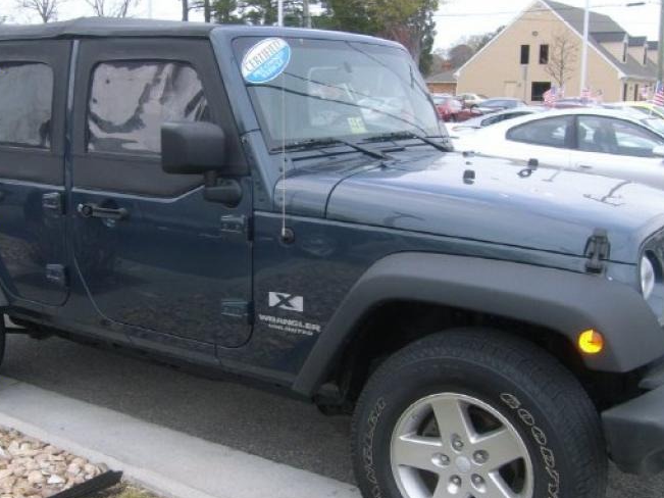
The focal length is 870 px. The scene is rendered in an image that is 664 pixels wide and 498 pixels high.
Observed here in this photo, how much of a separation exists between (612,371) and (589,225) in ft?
1.63

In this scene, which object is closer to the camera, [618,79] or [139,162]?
[139,162]

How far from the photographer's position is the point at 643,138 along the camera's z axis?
10021 mm

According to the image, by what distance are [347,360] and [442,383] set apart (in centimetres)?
54

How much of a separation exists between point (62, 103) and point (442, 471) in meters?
2.46

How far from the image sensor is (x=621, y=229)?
116 inches

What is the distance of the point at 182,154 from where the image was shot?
3.24 metres

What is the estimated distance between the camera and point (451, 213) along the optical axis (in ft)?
10.1

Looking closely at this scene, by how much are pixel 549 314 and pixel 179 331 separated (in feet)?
5.66

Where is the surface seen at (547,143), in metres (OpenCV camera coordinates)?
(2.53, -1.24, 10.42)

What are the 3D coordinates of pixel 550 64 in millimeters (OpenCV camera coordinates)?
(16545, -13971, 67197)

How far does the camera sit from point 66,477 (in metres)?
3.64

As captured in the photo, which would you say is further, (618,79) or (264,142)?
(618,79)

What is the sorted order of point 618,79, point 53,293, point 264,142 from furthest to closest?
point 618,79 > point 53,293 > point 264,142

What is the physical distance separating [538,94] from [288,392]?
231 feet

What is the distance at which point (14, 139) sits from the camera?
4.37 metres

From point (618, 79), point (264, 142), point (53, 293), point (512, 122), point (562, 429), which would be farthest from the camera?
point (618, 79)

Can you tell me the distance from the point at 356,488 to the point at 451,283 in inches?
53.4

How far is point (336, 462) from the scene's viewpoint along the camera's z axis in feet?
13.5

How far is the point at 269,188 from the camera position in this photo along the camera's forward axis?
3.43 metres

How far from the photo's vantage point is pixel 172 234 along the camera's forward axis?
3.71 m

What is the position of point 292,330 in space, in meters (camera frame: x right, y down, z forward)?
(-0.16, 0.32, 3.44)
